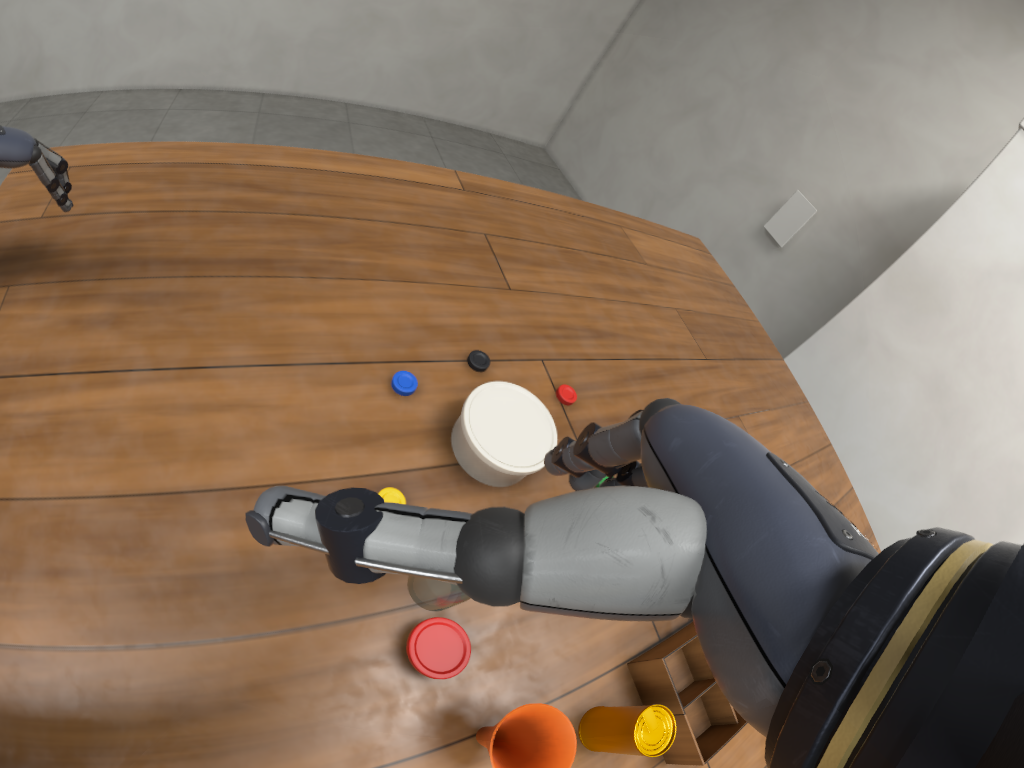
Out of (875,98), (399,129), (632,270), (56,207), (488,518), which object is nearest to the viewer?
(488,518)

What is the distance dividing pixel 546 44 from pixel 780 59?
1.71 meters

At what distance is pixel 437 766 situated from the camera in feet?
0.99

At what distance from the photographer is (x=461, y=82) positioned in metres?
2.82

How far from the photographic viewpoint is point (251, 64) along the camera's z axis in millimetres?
2093

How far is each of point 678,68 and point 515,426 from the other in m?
3.04

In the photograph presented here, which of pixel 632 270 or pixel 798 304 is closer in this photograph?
pixel 632 270

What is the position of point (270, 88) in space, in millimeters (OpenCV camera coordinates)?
(-1625, -1988, 2303)

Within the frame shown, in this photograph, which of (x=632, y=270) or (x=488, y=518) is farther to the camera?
(x=632, y=270)

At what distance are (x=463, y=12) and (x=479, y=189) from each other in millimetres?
2558

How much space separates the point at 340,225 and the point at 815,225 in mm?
2213

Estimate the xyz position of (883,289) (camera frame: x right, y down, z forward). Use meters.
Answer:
(1.261, -0.321, 1.158)

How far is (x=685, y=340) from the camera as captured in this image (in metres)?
0.91

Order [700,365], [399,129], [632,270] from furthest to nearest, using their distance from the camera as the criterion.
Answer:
1. [399,129]
2. [632,270]
3. [700,365]

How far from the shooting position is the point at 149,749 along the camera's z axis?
0.20 metres

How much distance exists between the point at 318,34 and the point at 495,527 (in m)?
3.28

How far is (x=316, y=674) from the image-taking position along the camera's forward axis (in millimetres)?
309

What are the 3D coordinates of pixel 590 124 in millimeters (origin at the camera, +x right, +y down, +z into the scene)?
(611, -2021, 3110)

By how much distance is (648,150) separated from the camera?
2.68 m

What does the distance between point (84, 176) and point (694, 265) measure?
1416 mm

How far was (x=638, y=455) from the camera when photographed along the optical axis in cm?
15.0

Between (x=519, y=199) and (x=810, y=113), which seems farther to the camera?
(x=810, y=113)

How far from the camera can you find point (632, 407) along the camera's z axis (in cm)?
69.6
